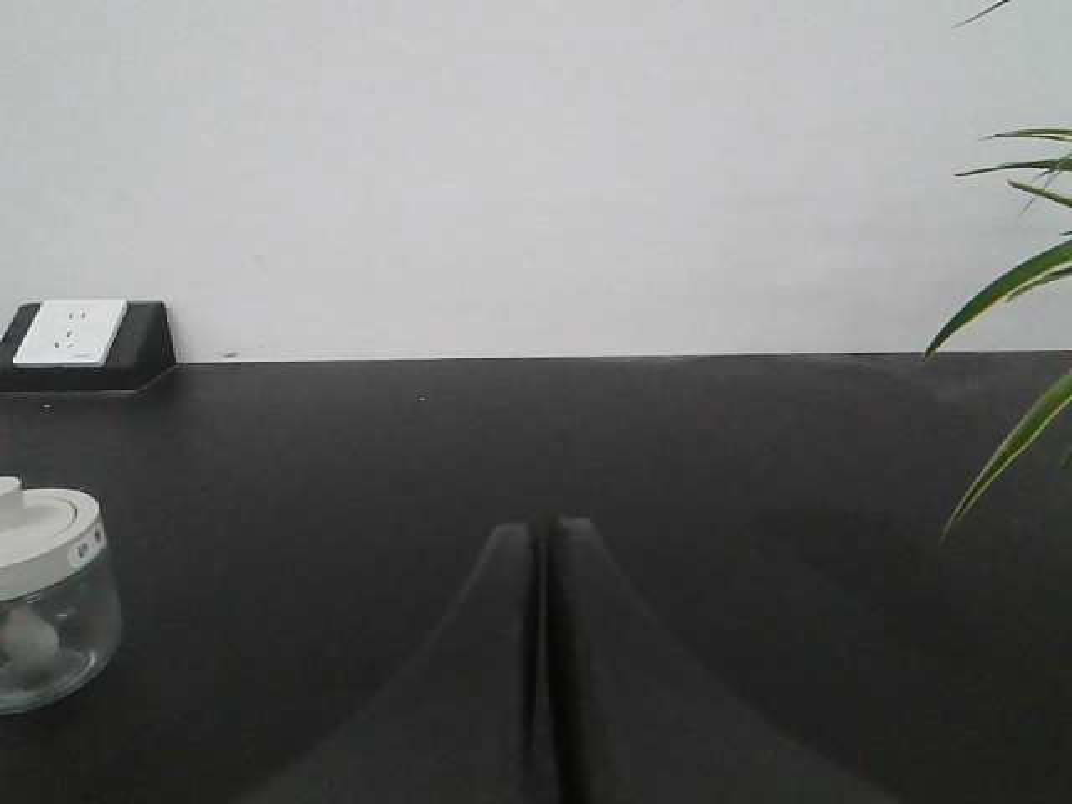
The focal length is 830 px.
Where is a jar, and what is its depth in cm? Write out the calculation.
Location: (61, 620)
Edges: (61, 489), (61, 697)
Apparent size = 697 - 489 = 208 px
Real size ≈ 9.6 cm
Depth = focal length · real size / apparent size = 830 · 9.6 / 208 = 38.3 cm
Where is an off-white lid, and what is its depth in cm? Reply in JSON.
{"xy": [51, 526], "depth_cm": 38.1}
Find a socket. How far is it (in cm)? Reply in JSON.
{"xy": [72, 334], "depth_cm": 82.2}
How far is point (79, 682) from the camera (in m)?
0.389
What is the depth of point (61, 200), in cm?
83.6
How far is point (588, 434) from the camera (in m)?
0.684
